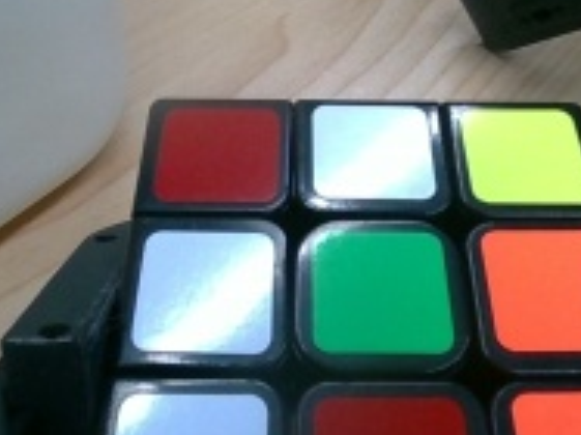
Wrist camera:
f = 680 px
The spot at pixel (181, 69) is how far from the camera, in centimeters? ~20.8 centimeters
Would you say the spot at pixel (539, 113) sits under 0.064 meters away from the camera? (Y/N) N
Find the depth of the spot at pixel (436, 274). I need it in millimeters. ~80 millimeters
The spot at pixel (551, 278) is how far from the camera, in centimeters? ~7.9 centimeters
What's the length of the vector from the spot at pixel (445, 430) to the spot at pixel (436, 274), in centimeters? ~1.9 centimeters
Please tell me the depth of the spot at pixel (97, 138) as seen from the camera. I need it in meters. ~0.169 meters
